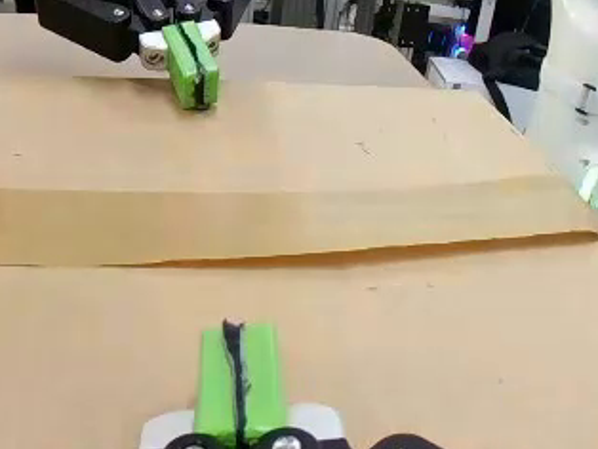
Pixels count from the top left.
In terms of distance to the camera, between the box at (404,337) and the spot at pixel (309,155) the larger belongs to the spot at pixel (309,155).
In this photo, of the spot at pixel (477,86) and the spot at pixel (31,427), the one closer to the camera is the spot at pixel (31,427).
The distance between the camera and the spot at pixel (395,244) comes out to 9 inches.
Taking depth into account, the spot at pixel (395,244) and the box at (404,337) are 2 inches apart.
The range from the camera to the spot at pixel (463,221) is 10 inches.
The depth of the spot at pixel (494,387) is 7 inches.
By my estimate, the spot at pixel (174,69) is 12 inches from the camera.
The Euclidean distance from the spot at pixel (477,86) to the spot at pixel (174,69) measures 74 inches.
